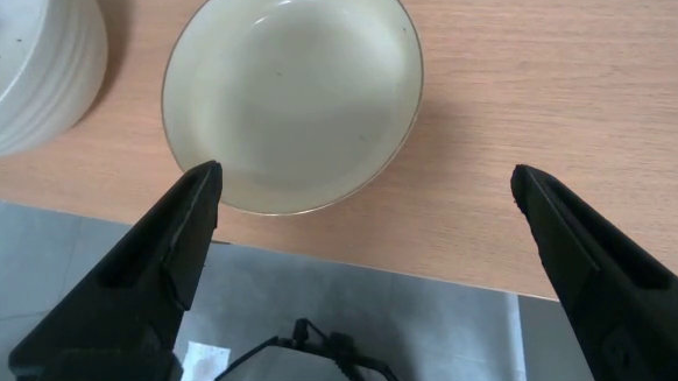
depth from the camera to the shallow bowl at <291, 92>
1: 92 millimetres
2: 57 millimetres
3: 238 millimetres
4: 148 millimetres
3
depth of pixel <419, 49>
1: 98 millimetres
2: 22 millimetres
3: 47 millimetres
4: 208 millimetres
4
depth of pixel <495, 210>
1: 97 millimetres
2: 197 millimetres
2
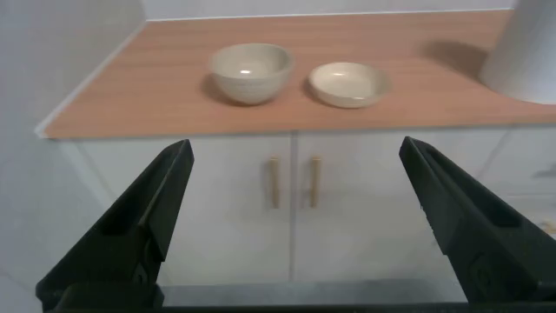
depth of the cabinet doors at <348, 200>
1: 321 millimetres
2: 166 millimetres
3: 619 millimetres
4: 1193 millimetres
3
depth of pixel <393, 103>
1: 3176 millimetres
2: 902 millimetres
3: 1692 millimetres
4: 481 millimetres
4
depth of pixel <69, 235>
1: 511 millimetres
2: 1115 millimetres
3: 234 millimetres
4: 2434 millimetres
1
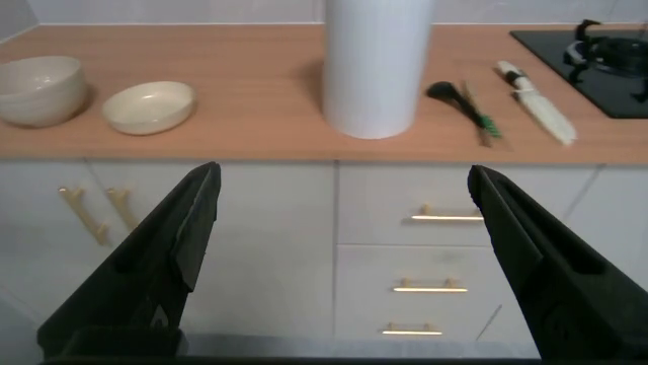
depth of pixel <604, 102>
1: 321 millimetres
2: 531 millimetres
2
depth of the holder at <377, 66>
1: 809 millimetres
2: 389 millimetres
2
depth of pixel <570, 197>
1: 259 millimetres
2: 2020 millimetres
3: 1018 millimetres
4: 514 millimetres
4
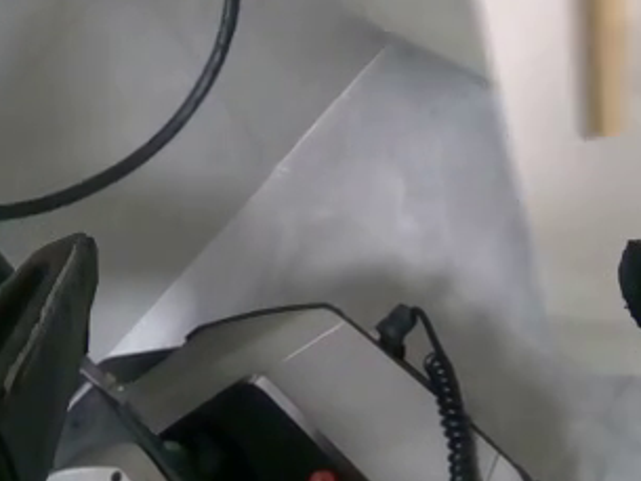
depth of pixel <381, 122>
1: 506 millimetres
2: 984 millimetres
2
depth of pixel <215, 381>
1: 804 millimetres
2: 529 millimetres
1
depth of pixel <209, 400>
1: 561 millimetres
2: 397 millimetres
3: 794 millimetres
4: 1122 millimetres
3
